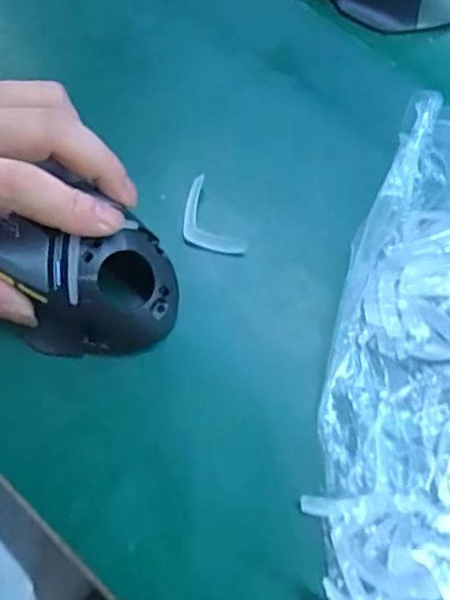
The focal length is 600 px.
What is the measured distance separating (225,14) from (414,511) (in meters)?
0.290

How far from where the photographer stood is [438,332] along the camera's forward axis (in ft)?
0.923

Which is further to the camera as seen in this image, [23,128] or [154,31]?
[154,31]

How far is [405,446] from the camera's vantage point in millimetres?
270

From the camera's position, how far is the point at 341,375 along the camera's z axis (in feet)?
0.927

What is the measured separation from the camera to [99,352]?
283mm

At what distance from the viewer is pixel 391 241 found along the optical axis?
0.932ft

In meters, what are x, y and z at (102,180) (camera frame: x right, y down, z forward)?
(-0.056, -0.055, 0.273)

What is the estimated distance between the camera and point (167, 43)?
351 millimetres

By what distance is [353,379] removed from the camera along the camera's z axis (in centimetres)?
28.1

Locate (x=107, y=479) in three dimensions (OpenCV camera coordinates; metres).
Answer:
(-0.052, 0.078, 0.270)

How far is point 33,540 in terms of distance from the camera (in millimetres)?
330

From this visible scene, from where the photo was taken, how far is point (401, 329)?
0.284m

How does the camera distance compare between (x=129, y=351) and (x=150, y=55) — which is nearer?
(x=129, y=351)

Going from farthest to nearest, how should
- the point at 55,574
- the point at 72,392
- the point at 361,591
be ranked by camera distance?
the point at 55,574 → the point at 72,392 → the point at 361,591

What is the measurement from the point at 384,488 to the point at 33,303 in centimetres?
17.3

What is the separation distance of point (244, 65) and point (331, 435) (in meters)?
0.215

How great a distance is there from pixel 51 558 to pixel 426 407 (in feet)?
0.686

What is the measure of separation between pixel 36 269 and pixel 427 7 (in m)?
0.280

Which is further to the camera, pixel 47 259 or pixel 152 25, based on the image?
pixel 152 25

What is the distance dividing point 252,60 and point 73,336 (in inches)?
7.66

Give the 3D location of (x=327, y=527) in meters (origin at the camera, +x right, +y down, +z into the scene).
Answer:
(0.043, 0.095, 0.264)

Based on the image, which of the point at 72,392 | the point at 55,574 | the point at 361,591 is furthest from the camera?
the point at 55,574
